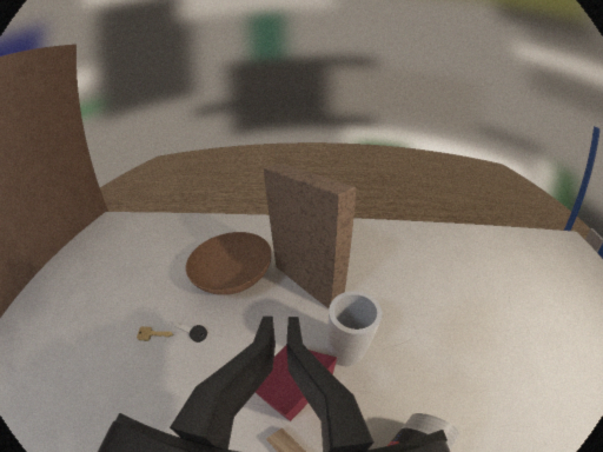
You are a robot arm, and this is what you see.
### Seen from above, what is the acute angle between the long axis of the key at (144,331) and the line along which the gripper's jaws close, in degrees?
9 deg

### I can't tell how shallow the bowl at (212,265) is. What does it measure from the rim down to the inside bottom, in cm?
3.2 cm

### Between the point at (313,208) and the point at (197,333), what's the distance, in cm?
18.7 cm

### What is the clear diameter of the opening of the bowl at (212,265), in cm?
11.4 cm

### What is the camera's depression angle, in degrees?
32 deg

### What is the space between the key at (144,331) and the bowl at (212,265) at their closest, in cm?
6.5 cm

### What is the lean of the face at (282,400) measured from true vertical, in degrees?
54 deg

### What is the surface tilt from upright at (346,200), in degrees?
0 deg

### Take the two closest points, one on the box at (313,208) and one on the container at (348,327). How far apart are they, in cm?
3.2 cm

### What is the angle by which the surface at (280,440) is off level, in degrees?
1 deg

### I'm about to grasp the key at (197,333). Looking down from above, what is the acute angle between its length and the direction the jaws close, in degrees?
23 deg

